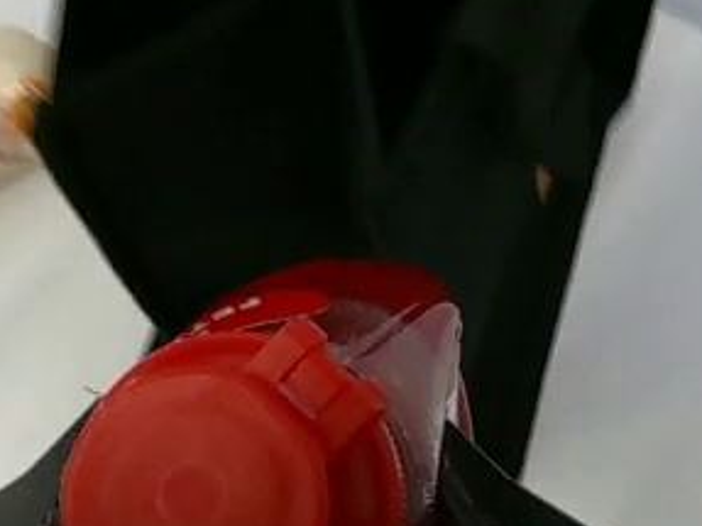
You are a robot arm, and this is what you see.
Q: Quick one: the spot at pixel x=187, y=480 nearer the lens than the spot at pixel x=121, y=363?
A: yes
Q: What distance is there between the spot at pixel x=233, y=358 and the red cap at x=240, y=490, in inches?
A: 0.5 inches
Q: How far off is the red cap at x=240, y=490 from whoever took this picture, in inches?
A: 3.2 inches
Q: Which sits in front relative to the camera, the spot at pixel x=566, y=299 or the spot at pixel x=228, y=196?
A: the spot at pixel x=228, y=196
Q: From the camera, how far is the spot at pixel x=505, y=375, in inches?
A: 19.5 inches
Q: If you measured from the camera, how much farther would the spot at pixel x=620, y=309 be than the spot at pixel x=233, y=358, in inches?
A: 17.7 inches
